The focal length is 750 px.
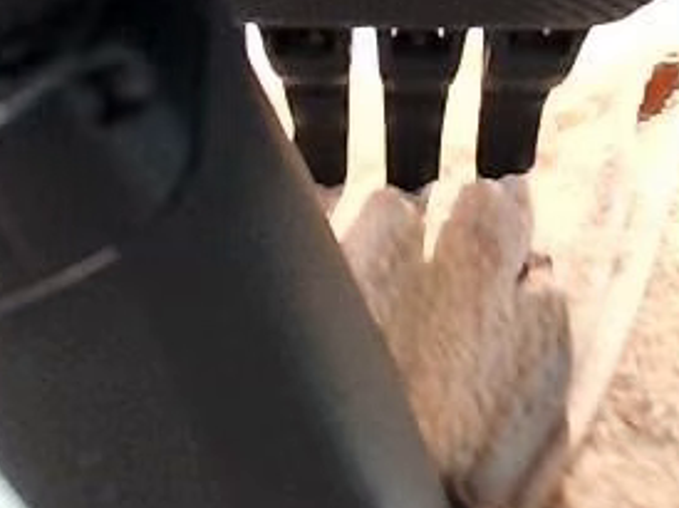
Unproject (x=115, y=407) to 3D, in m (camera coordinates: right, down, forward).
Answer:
(-0.019, 0.013, 0.066)

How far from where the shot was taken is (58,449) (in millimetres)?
68

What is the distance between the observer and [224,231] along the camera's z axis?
64 mm

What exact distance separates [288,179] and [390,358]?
0.03m

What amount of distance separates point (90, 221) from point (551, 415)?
0.10 m

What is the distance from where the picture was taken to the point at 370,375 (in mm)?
86

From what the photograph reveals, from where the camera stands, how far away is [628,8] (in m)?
0.07

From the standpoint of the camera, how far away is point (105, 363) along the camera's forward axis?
0.210ft

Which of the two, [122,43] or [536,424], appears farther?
[536,424]

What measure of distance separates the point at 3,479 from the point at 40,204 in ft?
0.11

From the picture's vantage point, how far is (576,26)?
0.07 m

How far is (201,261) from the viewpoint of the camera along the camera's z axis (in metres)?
0.06

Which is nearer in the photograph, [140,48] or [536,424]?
[140,48]

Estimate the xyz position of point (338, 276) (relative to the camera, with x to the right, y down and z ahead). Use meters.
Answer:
(0.000, 0.002, 0.080)

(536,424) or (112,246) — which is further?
(536,424)

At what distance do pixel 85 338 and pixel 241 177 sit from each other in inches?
0.72

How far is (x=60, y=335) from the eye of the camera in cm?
6.1

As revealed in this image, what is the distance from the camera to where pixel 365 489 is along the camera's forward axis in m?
0.09

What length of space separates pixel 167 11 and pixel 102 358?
0.03m

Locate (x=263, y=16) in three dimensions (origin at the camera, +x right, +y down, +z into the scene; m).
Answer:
(-0.008, -0.025, 0.076)
